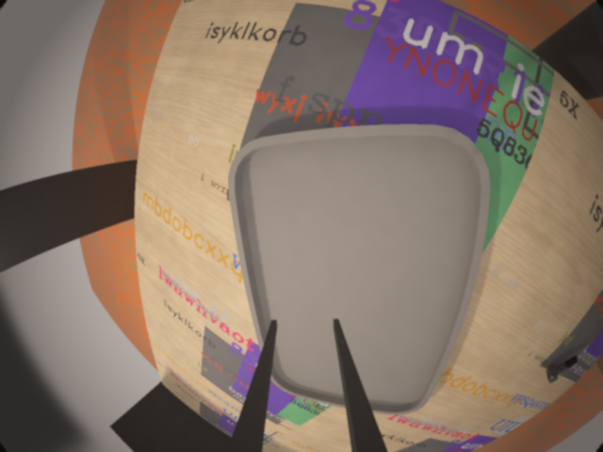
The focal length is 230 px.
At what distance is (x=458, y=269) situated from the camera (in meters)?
0.145

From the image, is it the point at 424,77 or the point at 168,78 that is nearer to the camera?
the point at 424,77

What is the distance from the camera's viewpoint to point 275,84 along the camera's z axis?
160 millimetres

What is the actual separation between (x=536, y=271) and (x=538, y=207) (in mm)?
55

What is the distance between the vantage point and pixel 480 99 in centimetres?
10.7

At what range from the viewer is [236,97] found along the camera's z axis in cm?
17.6

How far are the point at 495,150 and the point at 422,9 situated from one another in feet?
0.382

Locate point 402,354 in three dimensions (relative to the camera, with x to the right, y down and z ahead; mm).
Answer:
(97, 123, 183)

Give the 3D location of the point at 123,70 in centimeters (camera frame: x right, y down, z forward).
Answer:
(-168.6, -148.0, 136.5)

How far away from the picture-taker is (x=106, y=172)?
1249 mm

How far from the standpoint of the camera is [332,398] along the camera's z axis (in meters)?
0.235

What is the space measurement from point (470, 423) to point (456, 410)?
0.202 feet

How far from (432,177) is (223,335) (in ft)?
1.013

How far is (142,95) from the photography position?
132.7cm

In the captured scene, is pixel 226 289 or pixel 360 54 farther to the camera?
pixel 226 289

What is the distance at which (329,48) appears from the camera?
0.136 meters

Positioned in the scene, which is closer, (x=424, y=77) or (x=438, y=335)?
(x=424, y=77)
